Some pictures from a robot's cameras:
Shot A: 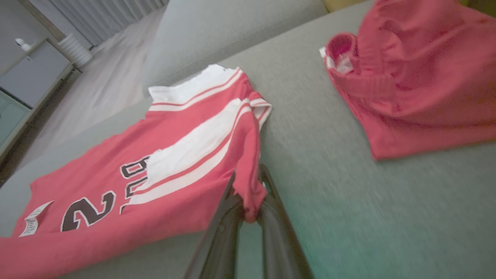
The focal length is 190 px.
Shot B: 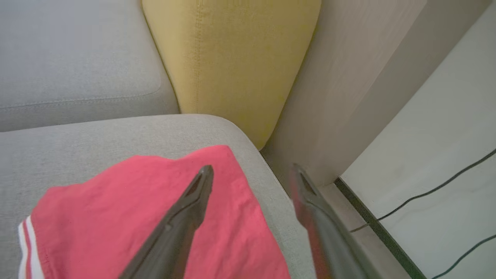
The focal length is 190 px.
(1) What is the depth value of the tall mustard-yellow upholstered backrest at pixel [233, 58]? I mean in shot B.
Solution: It's roughly 39.9 cm from the lens.
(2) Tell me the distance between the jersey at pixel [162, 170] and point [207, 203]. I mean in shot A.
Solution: The distance is about 8.4 cm.
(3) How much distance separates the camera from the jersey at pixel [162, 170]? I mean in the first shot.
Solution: 21.0 cm or so.
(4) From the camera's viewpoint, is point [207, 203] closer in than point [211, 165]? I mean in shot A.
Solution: Yes
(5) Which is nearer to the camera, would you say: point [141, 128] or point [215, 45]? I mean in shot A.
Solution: Pretty sure it's point [141, 128].
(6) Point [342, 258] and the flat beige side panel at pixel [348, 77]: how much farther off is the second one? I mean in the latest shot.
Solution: Something like 36.0 cm.
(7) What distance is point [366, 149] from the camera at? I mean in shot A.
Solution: Roughly 16.0 cm from the viewpoint.
